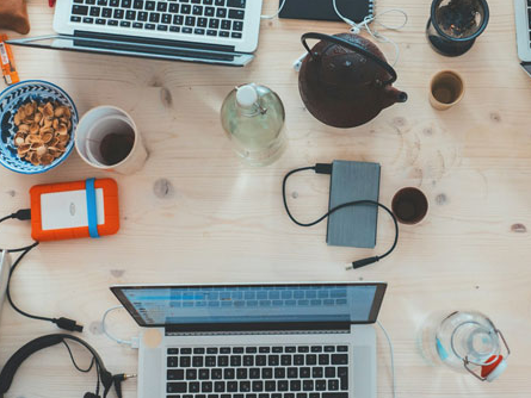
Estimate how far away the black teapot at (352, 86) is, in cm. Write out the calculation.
Edges: (299, 94), (406, 94)
True span: about 16.7 cm
Apparent span = 406 - 299 = 107 px
Focal length: about 570 px
Distance from the camera = focal length * true span / apparent span = 570 * 16.7 / 107 = 89.0 cm
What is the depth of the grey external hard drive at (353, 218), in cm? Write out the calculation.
Edges: (357, 161), (351, 248)
True span: about 15.9 cm
Apparent span = sqrt((357 - 351)^2 + (248 - 161)^2) = 87 px
Distance from the camera = focal length * true span / apparent span = 570 * 15.9 / 87 = 104.2 cm
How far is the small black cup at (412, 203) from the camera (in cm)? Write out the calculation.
Edges: (409, 186), (409, 225)
True span: about 7.1 cm
Apparent span = 225 - 186 = 39 px
Distance from the camera = focal length * true span / apparent span = 570 * 7.1 / 39 = 103.8 cm
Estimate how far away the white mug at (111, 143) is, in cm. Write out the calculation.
Edges: (74, 146), (146, 146)
True span: about 12.6 cm
Apparent span = 146 - 74 = 72 px
Distance from the camera = focal length * true span / apparent span = 570 * 12.6 / 72 = 99.8 cm
